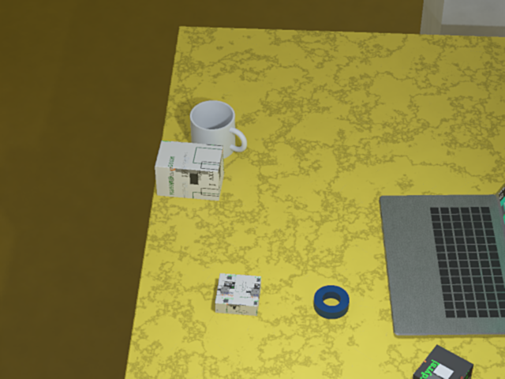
Compared with the laptop at column 445, row 264, is the spot at column 396, row 36 closer to the camera?
=> No
Need the farther of the spot at column 158, row 114 and the mug at column 215, row 126 from the camera. Use a full sentence.
=> Comparing the mug at column 215, row 126 and the spot at column 158, row 114, the more distant object is the spot at column 158, row 114.
Please verify whether the lens is less than 1m from the box at column 238, row 294.
=> No
How much distance separates the camera from the spot at column 46, row 167? (in m) Use a full sentence.
=> From the lens, the spot at column 46, row 167 is about 3.78m away.
